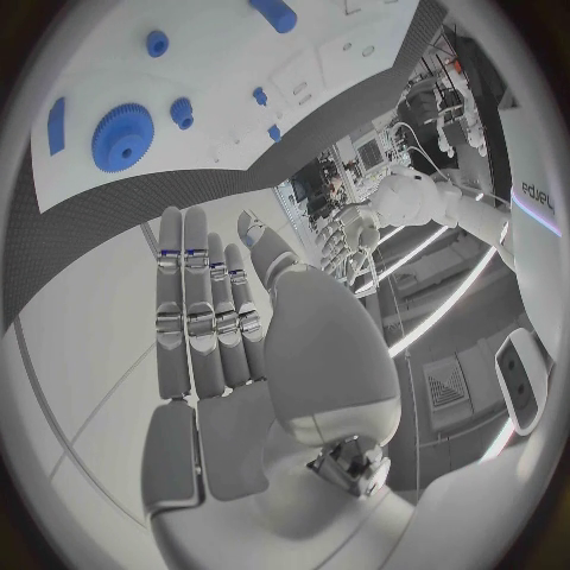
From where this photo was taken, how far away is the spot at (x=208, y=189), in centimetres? 32.5 centimetres
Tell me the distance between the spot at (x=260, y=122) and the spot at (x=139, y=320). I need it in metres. 1.000 metres
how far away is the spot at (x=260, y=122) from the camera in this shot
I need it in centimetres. 21.3 centimetres
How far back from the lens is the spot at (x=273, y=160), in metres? 0.408 metres
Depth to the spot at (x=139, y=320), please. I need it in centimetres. 71.7 centimetres
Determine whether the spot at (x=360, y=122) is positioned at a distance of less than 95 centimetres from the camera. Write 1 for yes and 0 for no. 1
